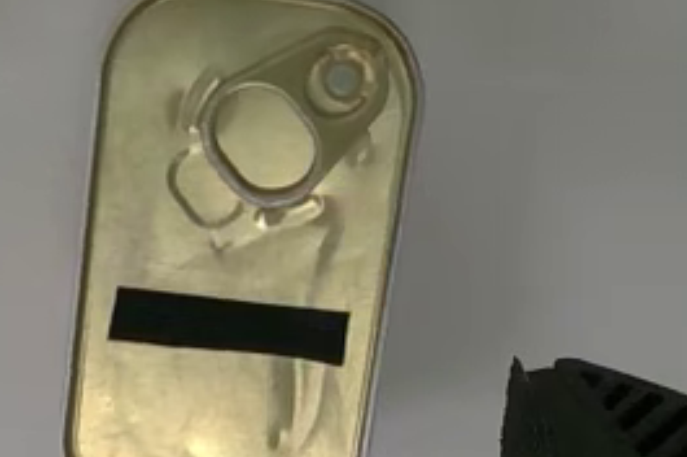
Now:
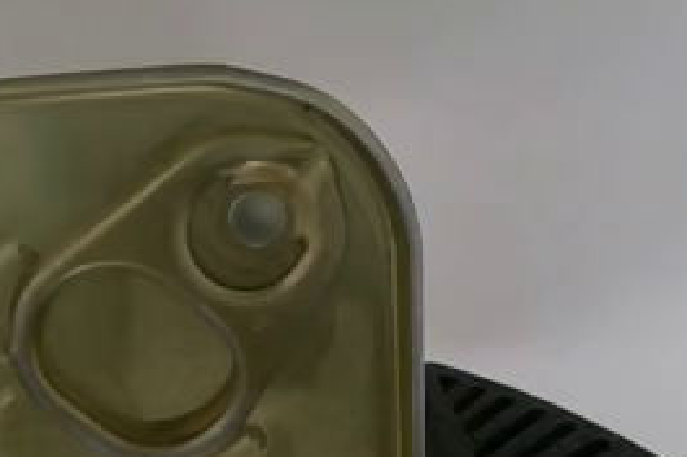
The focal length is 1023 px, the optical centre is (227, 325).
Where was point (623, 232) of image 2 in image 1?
out of view
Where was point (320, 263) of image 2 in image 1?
moved
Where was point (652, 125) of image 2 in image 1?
out of view
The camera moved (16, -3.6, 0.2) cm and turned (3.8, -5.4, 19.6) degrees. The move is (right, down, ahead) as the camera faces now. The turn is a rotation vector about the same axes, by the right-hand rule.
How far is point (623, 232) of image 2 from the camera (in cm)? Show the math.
Same point in image 1: out of view, so can't triangulate
Depth by eye ≈ 20.9 cm
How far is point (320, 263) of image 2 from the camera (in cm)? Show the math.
Same point in image 1: it moved, so can't triangulate
Depth by eye ≈ 9.0 cm
